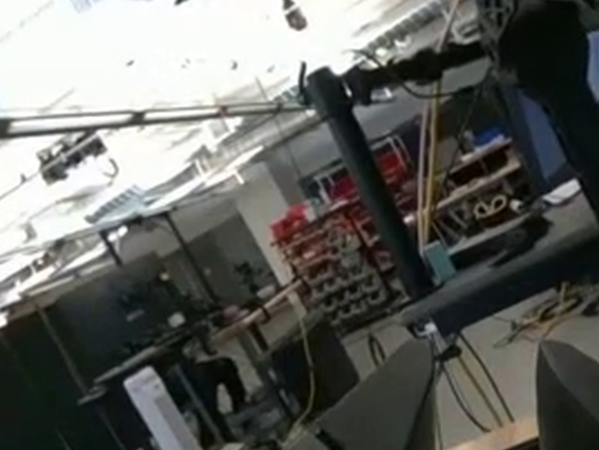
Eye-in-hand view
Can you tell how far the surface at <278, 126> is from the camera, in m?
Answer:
Looks like 5.2 meters.
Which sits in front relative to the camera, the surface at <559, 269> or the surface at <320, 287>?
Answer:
The surface at <559, 269> is closer to the camera.
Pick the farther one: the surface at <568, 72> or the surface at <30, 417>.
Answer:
The surface at <30, 417> is further away.
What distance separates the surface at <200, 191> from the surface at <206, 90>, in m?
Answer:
Around 0.7 meters, point to point.
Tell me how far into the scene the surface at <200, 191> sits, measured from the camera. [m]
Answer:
Approximately 5.2 meters.
